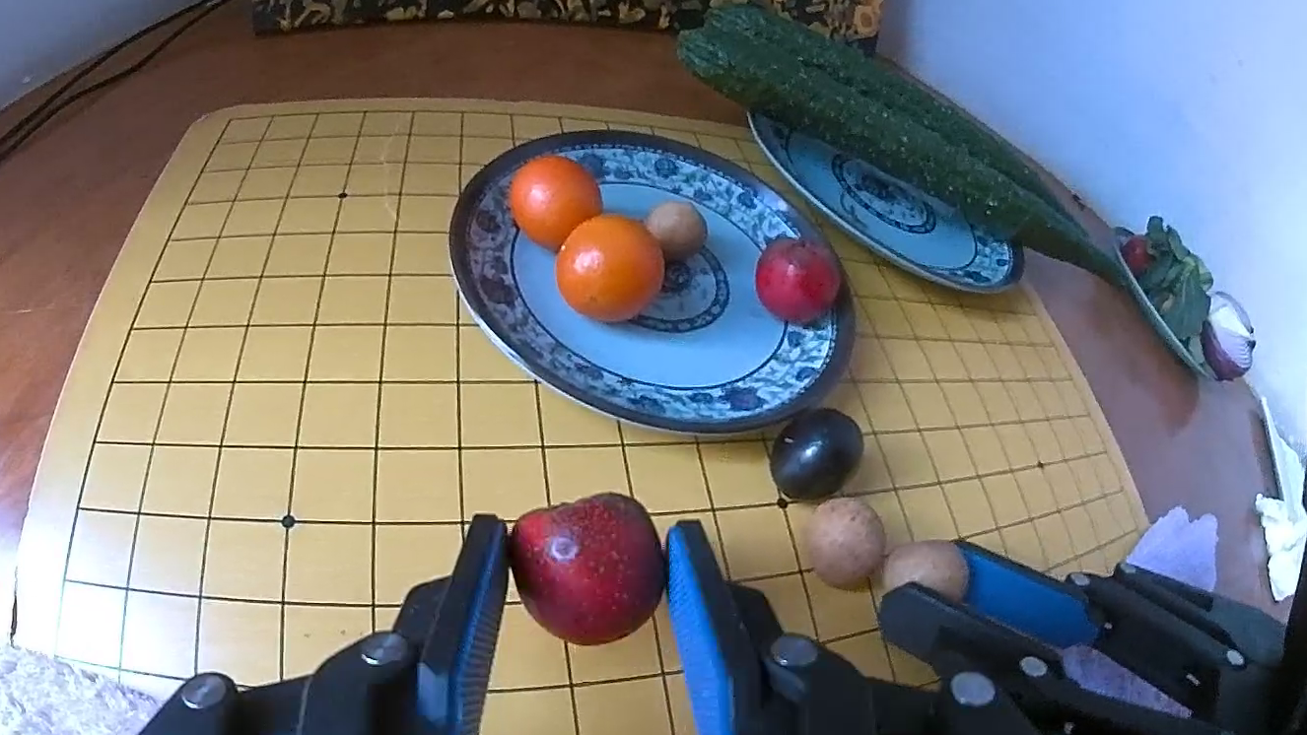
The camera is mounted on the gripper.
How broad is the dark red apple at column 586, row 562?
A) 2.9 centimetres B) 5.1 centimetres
A
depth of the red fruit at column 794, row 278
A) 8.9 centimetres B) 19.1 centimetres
B
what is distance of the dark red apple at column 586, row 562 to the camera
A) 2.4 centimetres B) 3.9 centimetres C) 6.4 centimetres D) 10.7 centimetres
D
